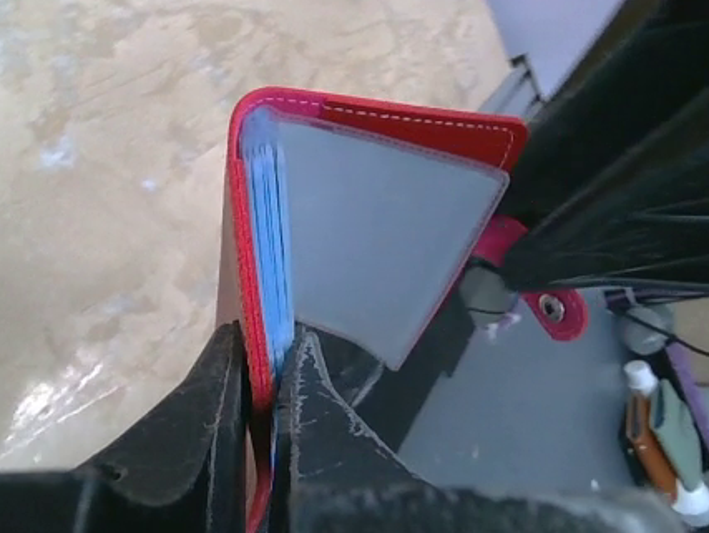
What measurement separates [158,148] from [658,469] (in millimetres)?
681

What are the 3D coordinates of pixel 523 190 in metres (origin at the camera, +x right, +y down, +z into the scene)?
(0.051, -0.023, 0.198)

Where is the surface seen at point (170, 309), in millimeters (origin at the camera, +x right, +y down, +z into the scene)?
(-87, 20, 300)

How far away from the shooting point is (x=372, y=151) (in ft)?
0.559

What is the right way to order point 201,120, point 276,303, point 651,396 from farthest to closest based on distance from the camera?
point 651,396, point 201,120, point 276,303

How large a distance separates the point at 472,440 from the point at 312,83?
0.282 m

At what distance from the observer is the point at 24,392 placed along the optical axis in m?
0.239

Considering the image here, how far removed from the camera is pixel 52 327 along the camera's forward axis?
25.2 centimetres

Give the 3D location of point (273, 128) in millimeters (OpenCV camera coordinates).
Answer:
(-21, -35, 161)

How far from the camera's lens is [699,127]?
5.96 inches

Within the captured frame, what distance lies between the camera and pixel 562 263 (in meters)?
0.173

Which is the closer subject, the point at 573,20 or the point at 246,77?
the point at 246,77

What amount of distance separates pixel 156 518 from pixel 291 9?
416 millimetres

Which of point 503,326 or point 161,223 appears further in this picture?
point 503,326

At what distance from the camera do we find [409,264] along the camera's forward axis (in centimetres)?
18.8

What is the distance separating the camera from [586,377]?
0.708 m

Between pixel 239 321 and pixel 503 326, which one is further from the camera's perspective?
pixel 503 326

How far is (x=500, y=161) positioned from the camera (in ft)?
0.584

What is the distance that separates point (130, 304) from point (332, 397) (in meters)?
0.206

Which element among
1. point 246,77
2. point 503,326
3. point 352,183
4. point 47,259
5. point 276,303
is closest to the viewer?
point 276,303

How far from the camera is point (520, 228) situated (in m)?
0.190

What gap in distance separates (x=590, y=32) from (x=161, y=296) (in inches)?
23.21

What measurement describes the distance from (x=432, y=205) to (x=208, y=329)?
172 mm
